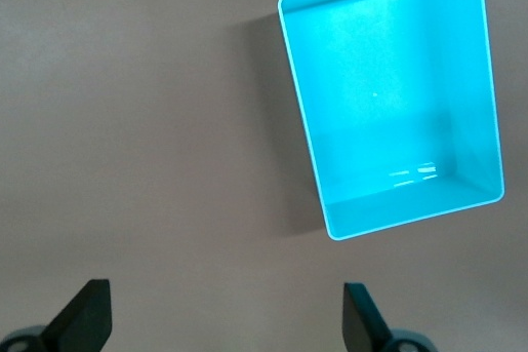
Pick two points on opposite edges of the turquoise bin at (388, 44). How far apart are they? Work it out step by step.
Physical size ~ 25.0 cm
Edges: (302, 116), (491, 74)
Size in pixels = sqrt((491 - 302)**2 + (116 - 74)**2) = 194 px
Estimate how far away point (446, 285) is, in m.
0.661
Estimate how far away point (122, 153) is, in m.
0.596
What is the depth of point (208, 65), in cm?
57.3
